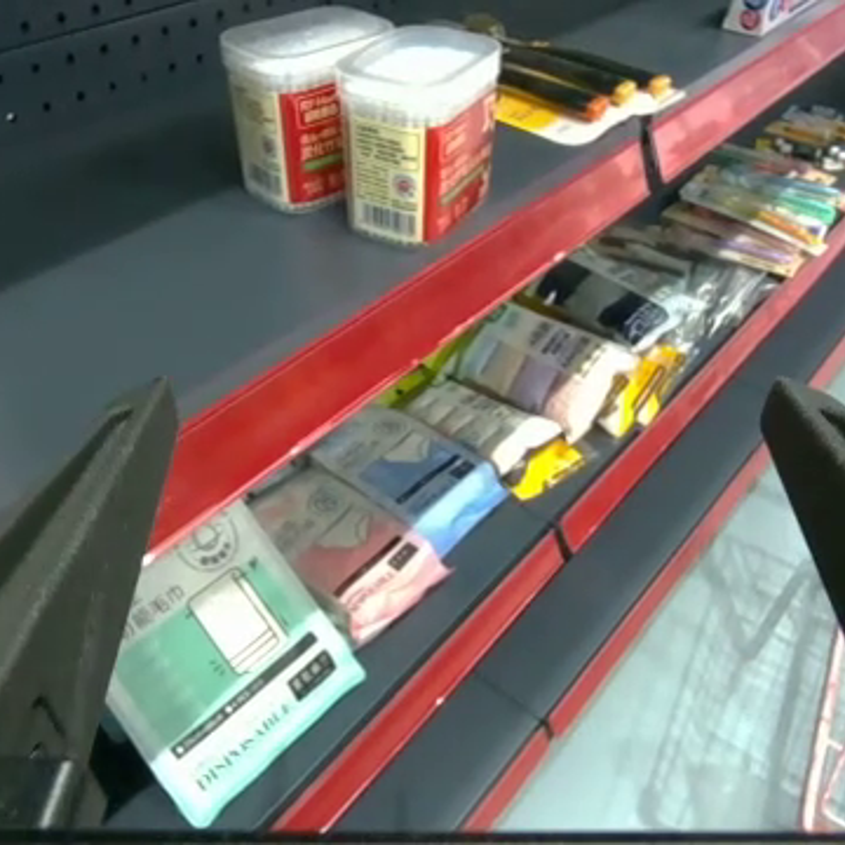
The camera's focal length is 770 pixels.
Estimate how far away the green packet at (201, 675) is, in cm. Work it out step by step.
Actual size ≈ 17.1 cm
Edges: (127, 732), (309, 595)
Size in the image = √((309 - 127)² + (732 - 595)²) = 228 px
Depth = focal length · actual size / size in the image = 770 · 17.1 / 228 = 57.8 cm
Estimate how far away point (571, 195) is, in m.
0.445
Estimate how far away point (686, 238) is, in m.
1.158
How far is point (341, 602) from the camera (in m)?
0.689
